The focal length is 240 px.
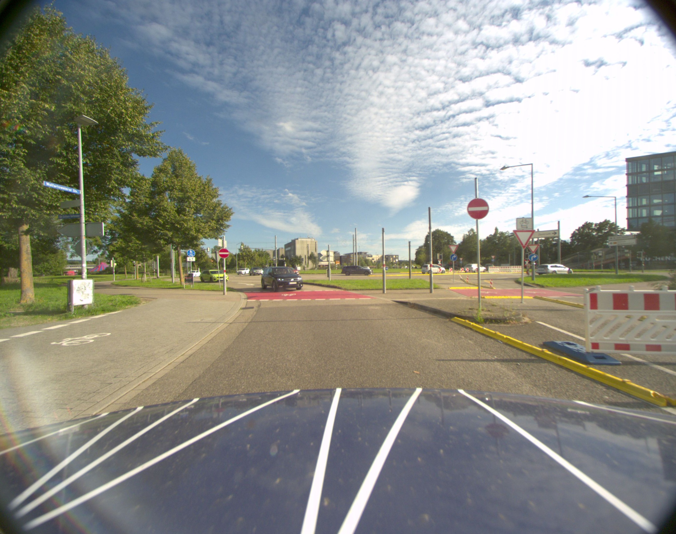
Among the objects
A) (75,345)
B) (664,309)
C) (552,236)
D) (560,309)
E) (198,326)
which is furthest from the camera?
(552,236)

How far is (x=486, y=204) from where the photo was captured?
256 inches

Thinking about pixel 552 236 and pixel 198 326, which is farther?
pixel 552 236

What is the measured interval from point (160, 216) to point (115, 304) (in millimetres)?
9231

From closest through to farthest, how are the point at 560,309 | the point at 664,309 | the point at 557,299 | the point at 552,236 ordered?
the point at 664,309 < the point at 560,309 < the point at 557,299 < the point at 552,236

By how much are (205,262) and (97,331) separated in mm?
75593

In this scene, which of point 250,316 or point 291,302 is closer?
point 250,316

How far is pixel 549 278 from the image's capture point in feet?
71.5

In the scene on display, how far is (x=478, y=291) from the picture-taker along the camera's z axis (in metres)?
14.0

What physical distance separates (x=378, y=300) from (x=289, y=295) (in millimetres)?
5535

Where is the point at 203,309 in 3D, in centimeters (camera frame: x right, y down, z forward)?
(-549, 162, 961)

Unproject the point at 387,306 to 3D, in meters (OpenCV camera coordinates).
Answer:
(1.95, 1.48, 9.67)

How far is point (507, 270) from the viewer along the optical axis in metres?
38.6

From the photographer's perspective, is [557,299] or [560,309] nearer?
[560,309]

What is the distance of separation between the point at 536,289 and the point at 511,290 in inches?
84.3

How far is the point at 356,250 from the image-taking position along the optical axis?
47048 millimetres

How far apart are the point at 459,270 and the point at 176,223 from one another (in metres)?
35.1

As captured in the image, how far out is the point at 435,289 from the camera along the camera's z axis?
583 inches

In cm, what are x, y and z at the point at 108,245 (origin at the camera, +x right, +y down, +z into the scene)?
(-3094, -325, 3181)

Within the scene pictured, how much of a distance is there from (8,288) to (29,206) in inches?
692

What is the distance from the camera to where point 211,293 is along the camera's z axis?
53.3ft

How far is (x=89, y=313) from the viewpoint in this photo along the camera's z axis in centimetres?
839

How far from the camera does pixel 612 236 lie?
95.9 ft
